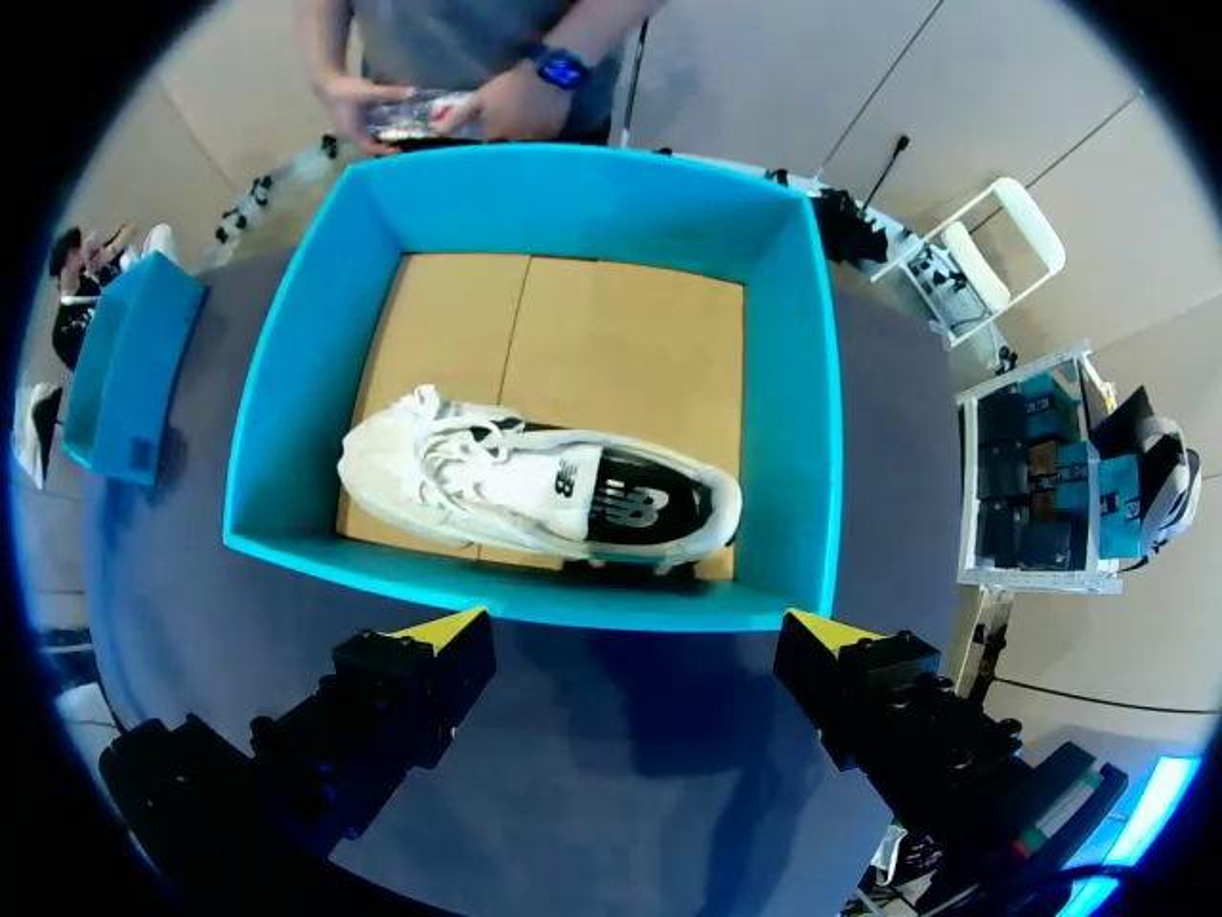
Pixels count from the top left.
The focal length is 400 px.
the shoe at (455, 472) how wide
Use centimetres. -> Roughly 6.9 centimetres.
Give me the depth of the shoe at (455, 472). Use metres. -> Roughly 0.224 metres.
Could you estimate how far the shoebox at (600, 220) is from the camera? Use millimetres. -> Roughly 291 millimetres.
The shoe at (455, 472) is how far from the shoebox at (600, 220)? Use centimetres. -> Roughly 23.5 centimetres.
